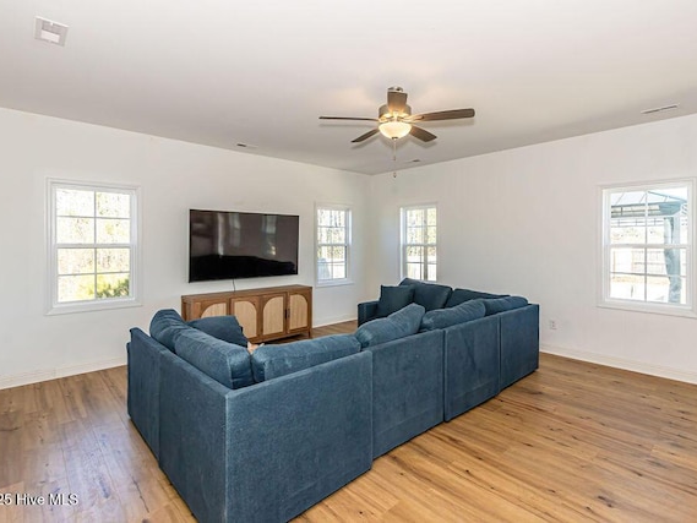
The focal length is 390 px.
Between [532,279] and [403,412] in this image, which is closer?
[403,412]

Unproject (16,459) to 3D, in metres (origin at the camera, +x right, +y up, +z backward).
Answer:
(-2.18, -1.30, -2.61)

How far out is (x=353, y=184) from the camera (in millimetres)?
7097

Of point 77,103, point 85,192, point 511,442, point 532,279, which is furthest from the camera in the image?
point 532,279

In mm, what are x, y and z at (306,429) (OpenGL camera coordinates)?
(-216, -875, -2044)

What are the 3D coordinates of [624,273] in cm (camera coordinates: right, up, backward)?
(319, -14, -447)

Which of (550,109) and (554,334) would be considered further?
(554,334)

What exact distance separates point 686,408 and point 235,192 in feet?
18.1

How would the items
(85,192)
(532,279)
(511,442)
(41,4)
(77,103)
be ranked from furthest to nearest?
(532,279) > (85,192) > (77,103) > (511,442) > (41,4)

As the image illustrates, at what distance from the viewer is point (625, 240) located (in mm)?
4457

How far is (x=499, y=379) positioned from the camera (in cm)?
363

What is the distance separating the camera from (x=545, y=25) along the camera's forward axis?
7.54 ft

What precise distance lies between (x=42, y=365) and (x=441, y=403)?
13.3 feet

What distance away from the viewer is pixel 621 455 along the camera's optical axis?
262 centimetres

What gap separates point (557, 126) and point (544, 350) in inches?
109

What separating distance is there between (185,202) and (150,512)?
3.80m

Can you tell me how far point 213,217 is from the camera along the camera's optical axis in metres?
5.17

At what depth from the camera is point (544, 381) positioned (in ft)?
13.1

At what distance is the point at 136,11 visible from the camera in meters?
2.22

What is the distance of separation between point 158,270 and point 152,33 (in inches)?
122

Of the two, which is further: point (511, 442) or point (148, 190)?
point (148, 190)

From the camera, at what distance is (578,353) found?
4.73 m

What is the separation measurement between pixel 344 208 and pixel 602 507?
5.60m
